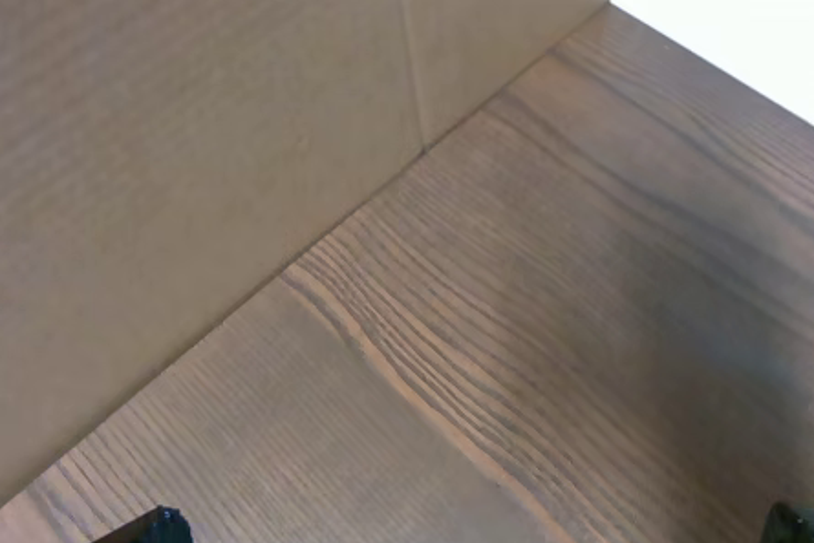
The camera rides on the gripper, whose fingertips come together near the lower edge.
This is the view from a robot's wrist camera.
Figure out the three-component gripper-frame offset to the beige board at (480, 35).
(A) 1.3 cm to the right; 7.3 cm up; 36.2 cm forward (B) 1.3 cm to the right; 7.3 cm down; 36.2 cm forward
A
